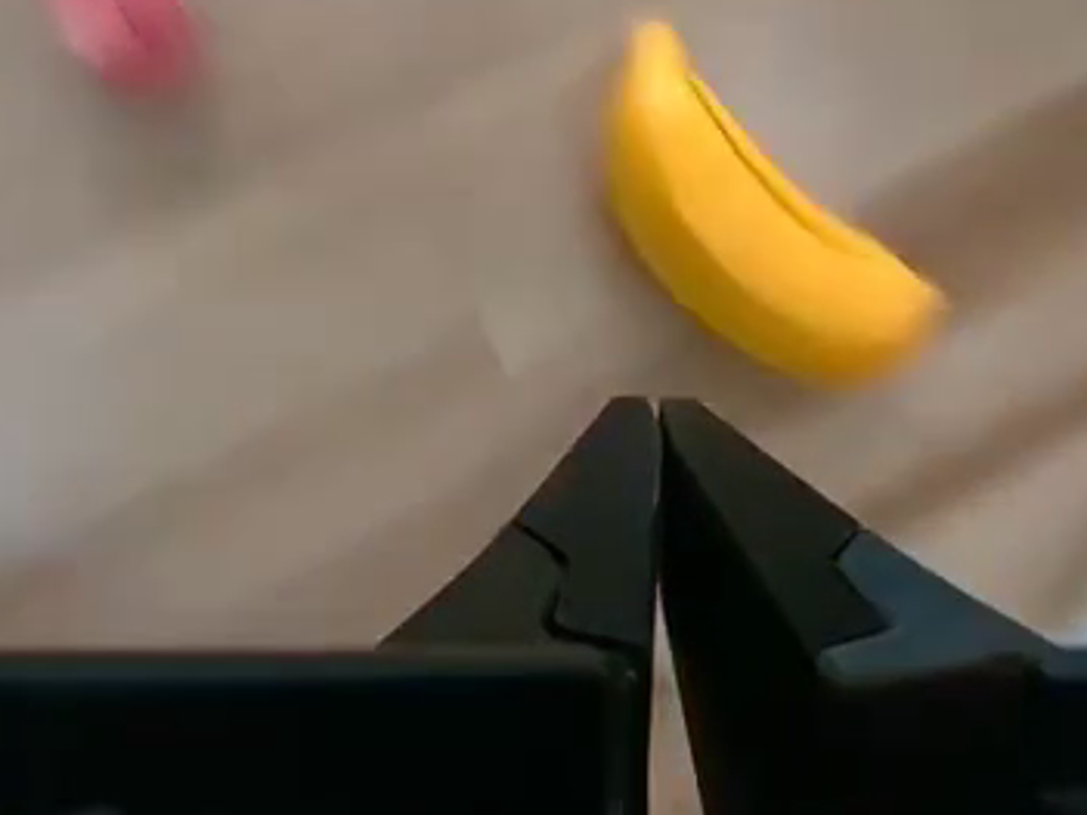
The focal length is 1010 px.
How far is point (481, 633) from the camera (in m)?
0.06
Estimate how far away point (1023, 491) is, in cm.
27.2
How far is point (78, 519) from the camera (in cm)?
22.1
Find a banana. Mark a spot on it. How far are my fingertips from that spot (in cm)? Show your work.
Where the fingertips would meet: at (672, 451), depth ≈ 11.0 cm
Banana: at (760, 252), depth ≈ 21.6 cm
Forward = object depth - fingertip depth = 21.6 - 11.0 = 10.6 cm
Right of the fingertips ≈ 2.9 cm
Down from the fingertips ≈ -2.4 cm
Total distance = √(forward² + right² + down²) = √(10.6² + 2.9² + (-2.4)²) = 11.2 cm
